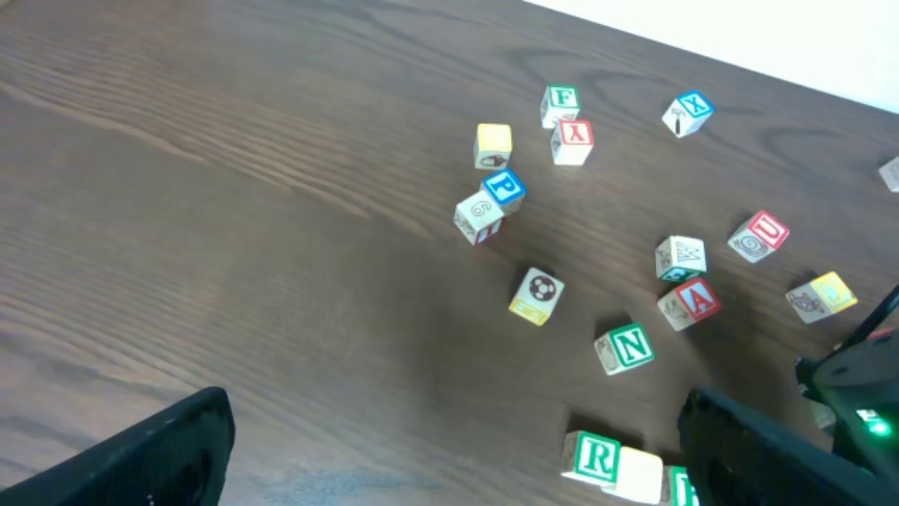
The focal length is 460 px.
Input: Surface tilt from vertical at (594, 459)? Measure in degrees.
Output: 87
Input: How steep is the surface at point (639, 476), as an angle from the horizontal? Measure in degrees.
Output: 1
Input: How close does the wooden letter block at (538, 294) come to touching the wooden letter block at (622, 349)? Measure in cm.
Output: 4
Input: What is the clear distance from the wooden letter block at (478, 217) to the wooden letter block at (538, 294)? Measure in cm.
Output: 5
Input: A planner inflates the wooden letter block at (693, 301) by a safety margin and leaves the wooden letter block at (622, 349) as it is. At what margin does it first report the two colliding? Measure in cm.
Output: 4
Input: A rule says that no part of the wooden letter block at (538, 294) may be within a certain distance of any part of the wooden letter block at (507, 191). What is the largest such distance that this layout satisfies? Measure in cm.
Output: 6
